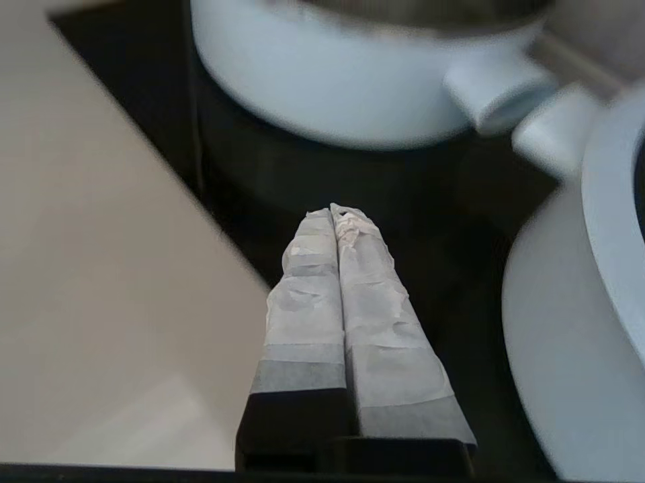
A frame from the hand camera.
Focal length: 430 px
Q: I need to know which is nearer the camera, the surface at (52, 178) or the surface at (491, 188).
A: the surface at (52, 178)
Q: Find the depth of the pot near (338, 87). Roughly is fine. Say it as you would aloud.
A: thirty-one centimetres
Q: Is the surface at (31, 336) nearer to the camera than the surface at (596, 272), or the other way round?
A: the surface at (596, 272)
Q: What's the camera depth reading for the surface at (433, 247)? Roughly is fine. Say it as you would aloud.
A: thirty-two centimetres
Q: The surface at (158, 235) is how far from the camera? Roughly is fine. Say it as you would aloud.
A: thirty centimetres
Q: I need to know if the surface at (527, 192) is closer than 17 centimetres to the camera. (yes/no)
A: no
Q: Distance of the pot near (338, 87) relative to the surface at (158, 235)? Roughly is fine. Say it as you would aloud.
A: sixteen centimetres
